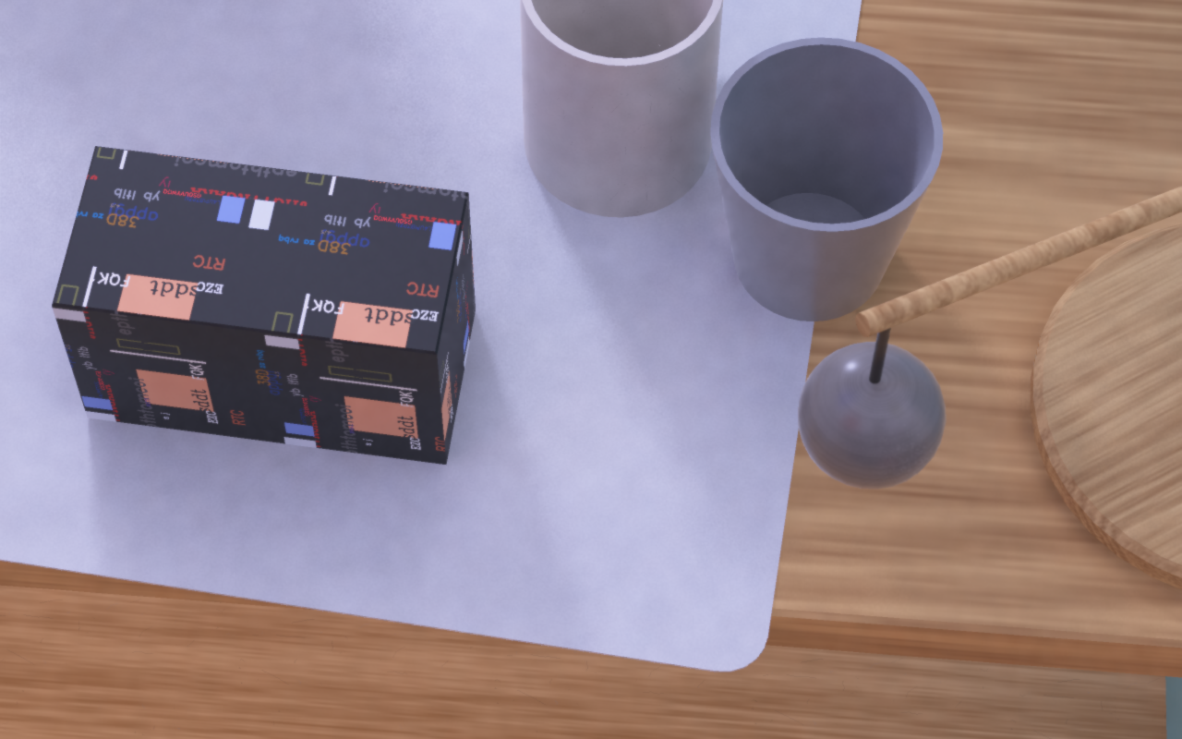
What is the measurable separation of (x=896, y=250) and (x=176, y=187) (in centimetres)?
26.5

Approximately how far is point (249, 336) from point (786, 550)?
0.20 metres

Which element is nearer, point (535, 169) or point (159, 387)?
point (159, 387)

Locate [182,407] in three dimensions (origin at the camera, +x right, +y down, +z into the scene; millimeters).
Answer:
(-141, 13, 973)

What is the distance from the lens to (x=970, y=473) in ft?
3.23

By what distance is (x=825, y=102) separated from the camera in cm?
99.6

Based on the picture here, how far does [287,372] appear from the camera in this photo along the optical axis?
93.9 cm

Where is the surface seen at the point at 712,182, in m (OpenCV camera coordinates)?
(0.045, -0.069, 1.041)

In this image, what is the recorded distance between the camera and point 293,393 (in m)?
0.95

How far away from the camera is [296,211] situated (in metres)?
0.94

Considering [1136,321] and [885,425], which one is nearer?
[885,425]

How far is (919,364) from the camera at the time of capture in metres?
0.81

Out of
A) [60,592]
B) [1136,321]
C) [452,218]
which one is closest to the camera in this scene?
[452,218]

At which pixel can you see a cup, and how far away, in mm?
[821,166], 1022 mm

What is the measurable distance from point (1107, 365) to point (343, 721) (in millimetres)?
924

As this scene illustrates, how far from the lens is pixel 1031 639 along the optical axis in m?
0.96

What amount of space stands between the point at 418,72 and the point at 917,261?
0.20 meters

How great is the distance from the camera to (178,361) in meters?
0.94
